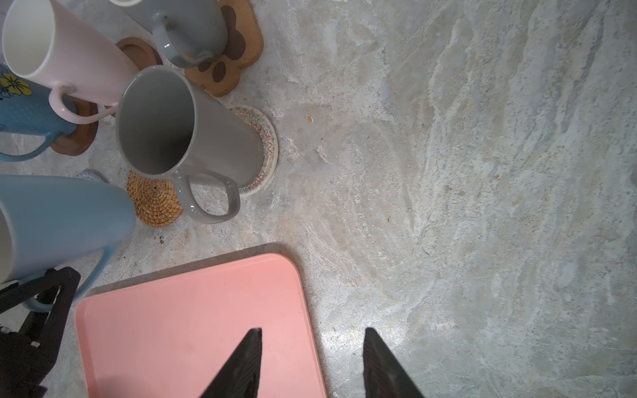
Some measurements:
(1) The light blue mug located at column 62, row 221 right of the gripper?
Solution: no
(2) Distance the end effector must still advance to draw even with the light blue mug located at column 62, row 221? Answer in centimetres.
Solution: 11.3 cm
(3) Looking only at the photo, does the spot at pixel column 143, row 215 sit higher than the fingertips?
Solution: yes
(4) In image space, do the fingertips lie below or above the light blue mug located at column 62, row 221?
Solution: below
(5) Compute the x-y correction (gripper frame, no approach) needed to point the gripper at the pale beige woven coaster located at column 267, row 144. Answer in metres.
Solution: left: 0.045 m, then up: 0.036 m
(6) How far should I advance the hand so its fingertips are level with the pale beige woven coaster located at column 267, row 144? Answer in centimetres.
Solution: 21.8 cm
